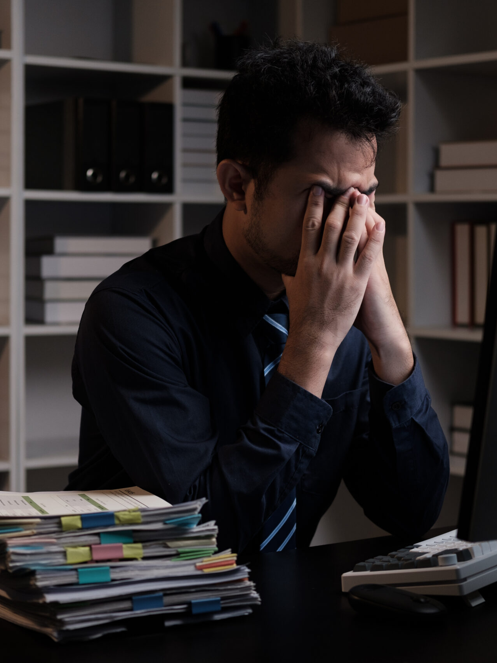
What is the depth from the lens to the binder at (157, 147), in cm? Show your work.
Opposite edges: (157, 102), (158, 193)
Physical span across the view ≈ 26.0 cm
Apparent span = sqrt((158 - 157)^2 + (193 - 102)^2) = 91 px
Focal length ≈ 980 px
Distance = focal length * physical span / apparent span = 980 * 26.0 / 91 = 280.0 cm
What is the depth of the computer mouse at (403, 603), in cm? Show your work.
Opposite edges: (347, 595), (447, 609)
Physical span across the view ≈ 10.6 cm
Apparent span = sqrt((447 - 347)^2 + (609 - 595)^2) = 101 px
Distance = focal length * physical span / apparent span = 980 * 10.6 / 101 = 102.9 cm
